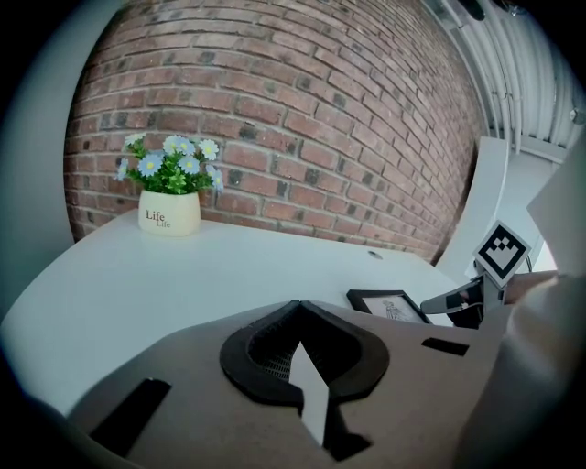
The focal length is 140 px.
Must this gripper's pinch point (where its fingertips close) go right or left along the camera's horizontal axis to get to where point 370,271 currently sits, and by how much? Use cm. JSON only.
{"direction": "right", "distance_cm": 18.7}

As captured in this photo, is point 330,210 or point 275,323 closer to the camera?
point 275,323

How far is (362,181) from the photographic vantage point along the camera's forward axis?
409 mm

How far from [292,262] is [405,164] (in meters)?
0.56

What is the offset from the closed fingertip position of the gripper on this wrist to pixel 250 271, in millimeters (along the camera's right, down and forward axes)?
(-78, 6, 101)

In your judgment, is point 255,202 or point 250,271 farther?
point 255,202

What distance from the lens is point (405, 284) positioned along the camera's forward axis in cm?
31.2

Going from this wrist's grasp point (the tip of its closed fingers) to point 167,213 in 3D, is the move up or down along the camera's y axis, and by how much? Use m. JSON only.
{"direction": "up", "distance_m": 0.088}

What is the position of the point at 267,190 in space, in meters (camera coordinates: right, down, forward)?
(-0.070, -0.114, 0.347)

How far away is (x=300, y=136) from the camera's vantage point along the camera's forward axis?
0.31 metres

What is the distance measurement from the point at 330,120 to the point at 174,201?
404 millimetres

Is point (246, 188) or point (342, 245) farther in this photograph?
point (342, 245)

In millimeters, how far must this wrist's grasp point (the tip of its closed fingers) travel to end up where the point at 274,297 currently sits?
86

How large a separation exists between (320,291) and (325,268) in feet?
0.24

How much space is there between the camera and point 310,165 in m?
0.35

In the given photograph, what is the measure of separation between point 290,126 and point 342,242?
403mm

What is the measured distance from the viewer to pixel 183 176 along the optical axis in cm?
17.0

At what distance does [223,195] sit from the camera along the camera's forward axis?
0.32 metres

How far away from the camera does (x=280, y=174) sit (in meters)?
0.34

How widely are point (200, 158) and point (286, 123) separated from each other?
8.69 inches

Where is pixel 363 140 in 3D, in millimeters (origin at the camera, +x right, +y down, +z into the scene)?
(209, -283, 349)

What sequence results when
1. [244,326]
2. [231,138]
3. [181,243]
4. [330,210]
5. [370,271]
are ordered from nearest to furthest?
[244,326], [181,243], [231,138], [370,271], [330,210]

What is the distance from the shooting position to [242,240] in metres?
0.28

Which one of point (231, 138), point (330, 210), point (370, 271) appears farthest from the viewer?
point (330, 210)

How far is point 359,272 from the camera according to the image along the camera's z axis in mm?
307

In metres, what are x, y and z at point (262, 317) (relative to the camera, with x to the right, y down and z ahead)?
(-0.020, 0.053, 0.079)

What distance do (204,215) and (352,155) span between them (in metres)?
0.45
